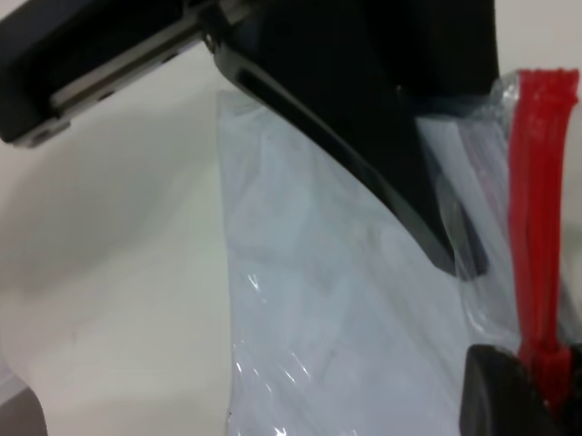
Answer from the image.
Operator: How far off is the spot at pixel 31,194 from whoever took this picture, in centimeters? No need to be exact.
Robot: ~46 centimeters
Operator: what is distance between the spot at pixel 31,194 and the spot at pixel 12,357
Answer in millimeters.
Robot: ~124 millimeters
